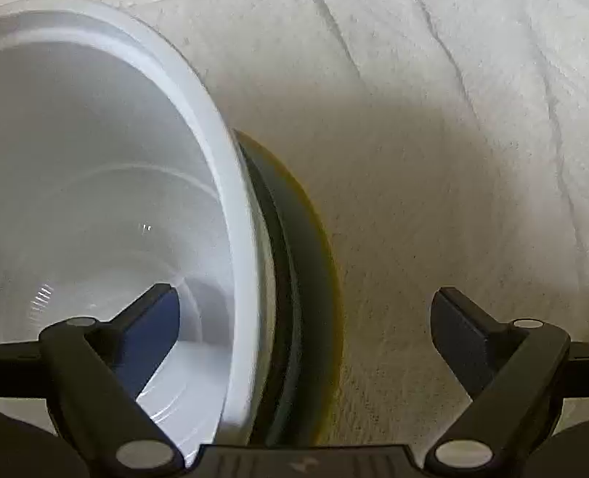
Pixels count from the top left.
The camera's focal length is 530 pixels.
**Question:** Camera distance of pixel (418, 41)? Use a full sentence.
**Answer:** The z-distance from the camera to pixel (418, 41) is 24.1 cm.

**Question:** Find which of pixel (377, 165) and the white bowl at (44, 143) lies farther from the camera. Use a full sentence.
**Answer:** Comparing pixel (377, 165) with the white bowl at (44, 143), the object at greater depth is pixel (377, 165).

**Question:** Which object has the greater depth, pixel (484, 38) or pixel (35, 249)? Use a full sentence.
**Answer:** In terms of distance to the camera, between pixel (484, 38) and pixel (35, 249) the larger belongs to pixel (484, 38).

**Question:** Calculate the distance from pixel (35, 249) to the white bowl at (44, 143). Use a full sentence.
**Answer:** Pixel (35, 249) and the white bowl at (44, 143) are 3.4 cm apart.

**Question:** Depth to pixel (497, 146), please. Use a full sentence.
**Answer:** Seen from the camera, pixel (497, 146) lies at a depth of 20.6 cm.

**Question:** camera distance: pixel (21, 114) less than pixel (555, 241)?
**Answer:** yes

**Question:** Work out how far pixel (21, 114) is from pixel (555, 241). Use a full sentence.
**Answer:** Pixel (21, 114) and pixel (555, 241) sit about 18.0 cm from each other.

